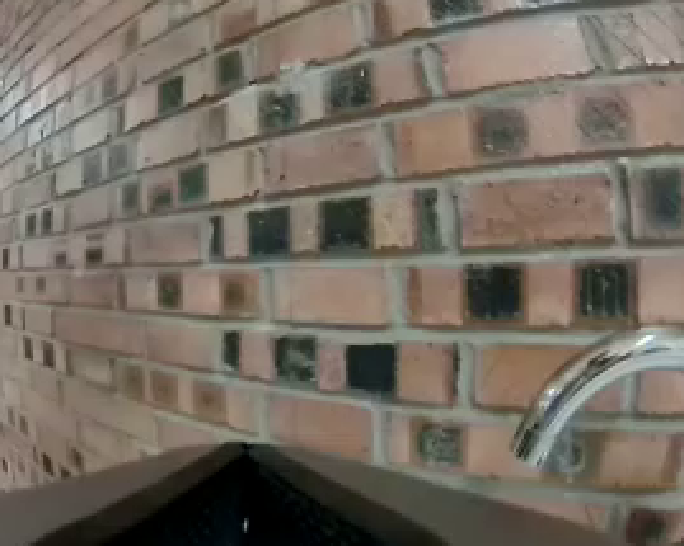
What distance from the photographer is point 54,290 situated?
0.527 metres

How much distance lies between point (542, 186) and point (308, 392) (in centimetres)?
25.9

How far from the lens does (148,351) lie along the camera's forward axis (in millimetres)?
436

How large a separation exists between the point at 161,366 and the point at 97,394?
17.2 centimetres

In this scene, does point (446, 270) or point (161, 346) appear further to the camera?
point (161, 346)

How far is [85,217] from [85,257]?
0.063 m

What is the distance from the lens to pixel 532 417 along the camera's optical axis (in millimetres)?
205

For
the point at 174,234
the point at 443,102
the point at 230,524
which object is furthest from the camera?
the point at 174,234

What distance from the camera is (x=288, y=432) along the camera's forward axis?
36.3cm

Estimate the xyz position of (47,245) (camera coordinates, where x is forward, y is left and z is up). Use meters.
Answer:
(0.535, 0.504, 0.047)

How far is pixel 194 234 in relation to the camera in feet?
1.309

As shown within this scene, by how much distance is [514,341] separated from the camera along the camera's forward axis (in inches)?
11.32

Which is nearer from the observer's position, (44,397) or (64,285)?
(64,285)

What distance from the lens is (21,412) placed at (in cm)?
61.6

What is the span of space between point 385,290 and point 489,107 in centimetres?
16.5

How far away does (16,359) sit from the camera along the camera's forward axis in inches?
23.98

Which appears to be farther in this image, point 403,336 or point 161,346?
point 161,346

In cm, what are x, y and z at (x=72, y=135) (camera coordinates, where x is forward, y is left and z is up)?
(49.4, 42.3, 22.6)

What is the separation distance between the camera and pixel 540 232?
10.94 inches

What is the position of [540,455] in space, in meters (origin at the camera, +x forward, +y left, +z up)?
(0.199, -0.111, -0.098)

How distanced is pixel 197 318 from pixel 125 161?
9.44 inches

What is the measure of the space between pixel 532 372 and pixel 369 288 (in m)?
0.142

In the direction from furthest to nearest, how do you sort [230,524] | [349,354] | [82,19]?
[82,19], [349,354], [230,524]
